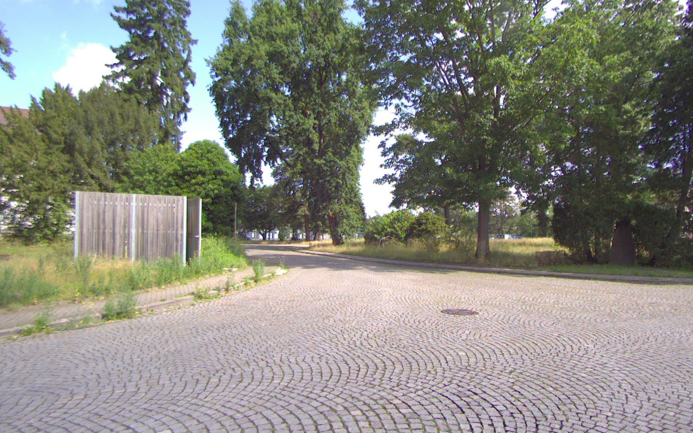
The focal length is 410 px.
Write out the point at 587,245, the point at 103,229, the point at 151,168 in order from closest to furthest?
the point at 103,229, the point at 587,245, the point at 151,168

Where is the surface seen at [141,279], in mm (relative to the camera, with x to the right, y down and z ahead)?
(-5662, 1665, 11264)

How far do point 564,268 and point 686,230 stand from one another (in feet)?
25.9

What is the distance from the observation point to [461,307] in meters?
8.51

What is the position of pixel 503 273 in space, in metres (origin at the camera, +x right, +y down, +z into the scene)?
(6.32, 2.21, 16.32)

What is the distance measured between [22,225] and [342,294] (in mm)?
27327

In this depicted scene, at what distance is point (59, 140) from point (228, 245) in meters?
16.2

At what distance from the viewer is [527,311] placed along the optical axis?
8255 millimetres

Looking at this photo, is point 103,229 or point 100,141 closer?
point 103,229

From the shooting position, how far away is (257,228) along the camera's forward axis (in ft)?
259

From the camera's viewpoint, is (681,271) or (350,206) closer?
(681,271)

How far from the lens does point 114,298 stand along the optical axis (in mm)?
8255

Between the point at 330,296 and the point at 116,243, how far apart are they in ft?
26.0

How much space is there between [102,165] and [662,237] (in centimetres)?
3314

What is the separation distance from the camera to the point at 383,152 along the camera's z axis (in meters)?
26.1

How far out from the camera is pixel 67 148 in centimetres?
2842

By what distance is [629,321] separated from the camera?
22.8 feet

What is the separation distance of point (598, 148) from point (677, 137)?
3.38 m

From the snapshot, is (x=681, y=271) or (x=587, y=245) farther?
(x=587, y=245)

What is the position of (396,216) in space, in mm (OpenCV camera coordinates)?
(4521, 22, 36853)

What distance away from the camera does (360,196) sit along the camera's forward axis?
155ft

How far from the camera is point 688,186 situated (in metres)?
19.0

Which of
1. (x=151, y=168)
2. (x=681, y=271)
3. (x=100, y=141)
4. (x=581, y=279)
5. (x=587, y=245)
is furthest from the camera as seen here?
(x=100, y=141)
